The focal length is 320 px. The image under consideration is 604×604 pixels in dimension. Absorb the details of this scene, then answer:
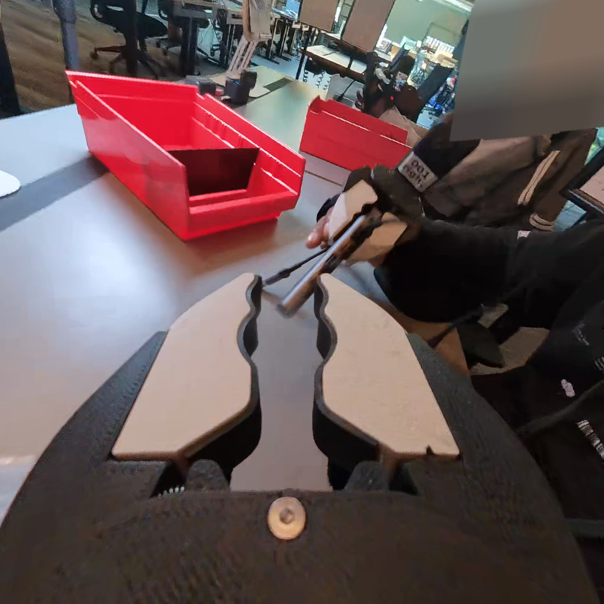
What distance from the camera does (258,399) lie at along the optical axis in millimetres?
76

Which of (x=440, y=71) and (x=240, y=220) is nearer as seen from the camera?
(x=240, y=220)

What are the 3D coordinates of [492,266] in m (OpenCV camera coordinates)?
(0.270, -0.051, 0.467)

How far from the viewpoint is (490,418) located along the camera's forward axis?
72 mm

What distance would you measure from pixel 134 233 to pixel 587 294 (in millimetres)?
539

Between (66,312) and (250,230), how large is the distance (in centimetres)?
27.0

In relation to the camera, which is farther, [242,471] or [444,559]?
[242,471]

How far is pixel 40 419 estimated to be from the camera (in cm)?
21.9

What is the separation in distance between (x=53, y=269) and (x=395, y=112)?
3.365 feet

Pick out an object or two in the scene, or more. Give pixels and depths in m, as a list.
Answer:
- grey tabletop (32, 289): 0.288 m

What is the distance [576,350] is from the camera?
346mm

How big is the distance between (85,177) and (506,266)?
0.611m

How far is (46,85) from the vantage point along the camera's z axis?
2.263 m

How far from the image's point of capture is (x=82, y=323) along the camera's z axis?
0.282 meters

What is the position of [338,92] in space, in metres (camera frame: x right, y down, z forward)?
(0.152, -0.912, 1.386)

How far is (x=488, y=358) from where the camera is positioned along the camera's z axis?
21.47 inches

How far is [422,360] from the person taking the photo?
0.285 feet

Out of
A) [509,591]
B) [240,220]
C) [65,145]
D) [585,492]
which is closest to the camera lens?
[509,591]
